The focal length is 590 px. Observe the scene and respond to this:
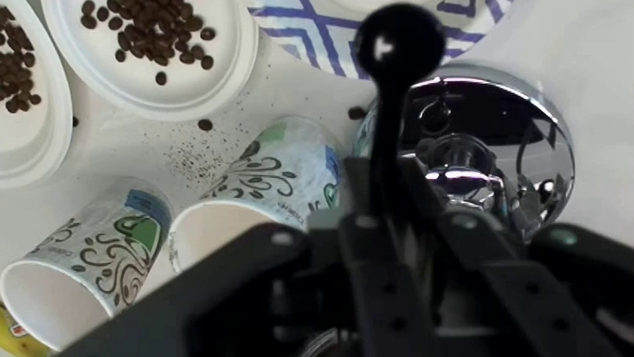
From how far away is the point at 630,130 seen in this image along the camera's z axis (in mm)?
338

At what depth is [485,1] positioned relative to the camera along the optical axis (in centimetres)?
28.3

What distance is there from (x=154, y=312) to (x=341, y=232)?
0.147ft

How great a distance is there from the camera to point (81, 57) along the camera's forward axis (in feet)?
1.276

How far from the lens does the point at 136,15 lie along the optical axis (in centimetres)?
36.8

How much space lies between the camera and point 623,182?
14.06 inches

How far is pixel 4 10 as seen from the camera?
392 millimetres

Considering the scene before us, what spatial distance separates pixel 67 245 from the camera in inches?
14.83

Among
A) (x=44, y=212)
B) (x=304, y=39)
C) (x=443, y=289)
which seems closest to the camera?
(x=443, y=289)

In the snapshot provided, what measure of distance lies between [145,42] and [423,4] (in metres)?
0.179

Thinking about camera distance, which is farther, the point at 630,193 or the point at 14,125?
the point at 14,125

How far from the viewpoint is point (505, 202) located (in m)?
0.364

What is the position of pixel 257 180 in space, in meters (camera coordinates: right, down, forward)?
(-0.032, 0.001, 0.310)

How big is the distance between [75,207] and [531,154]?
35.8cm

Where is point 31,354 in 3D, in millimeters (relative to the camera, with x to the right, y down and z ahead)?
(-294, 181, 599)

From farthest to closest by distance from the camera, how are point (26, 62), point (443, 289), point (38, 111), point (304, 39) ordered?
point (38, 111) > point (26, 62) > point (304, 39) > point (443, 289)

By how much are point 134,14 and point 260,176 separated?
0.145 meters

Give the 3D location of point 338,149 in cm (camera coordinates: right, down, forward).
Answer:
(1.4, -1.9, 38.8)

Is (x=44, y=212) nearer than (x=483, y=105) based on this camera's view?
No

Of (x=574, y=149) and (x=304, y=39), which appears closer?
(x=304, y=39)

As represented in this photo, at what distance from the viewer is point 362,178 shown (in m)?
0.155

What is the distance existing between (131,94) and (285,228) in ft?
1.014

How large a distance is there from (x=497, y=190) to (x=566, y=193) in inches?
1.47
